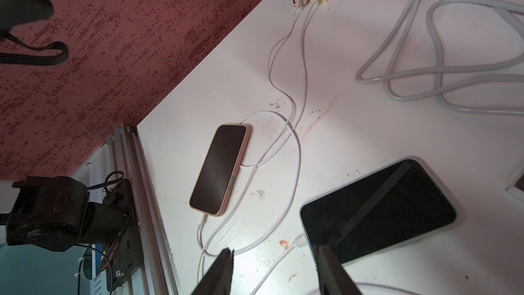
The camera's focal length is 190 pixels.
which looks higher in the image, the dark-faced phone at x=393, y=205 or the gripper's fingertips The dark-faced phone at x=393, y=205
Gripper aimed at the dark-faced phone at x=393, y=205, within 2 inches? No
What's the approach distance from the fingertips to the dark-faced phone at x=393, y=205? Approximately 3.9 inches
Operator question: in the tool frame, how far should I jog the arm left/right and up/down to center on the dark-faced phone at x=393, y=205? 5.1 inches to the right, 2.3 inches down
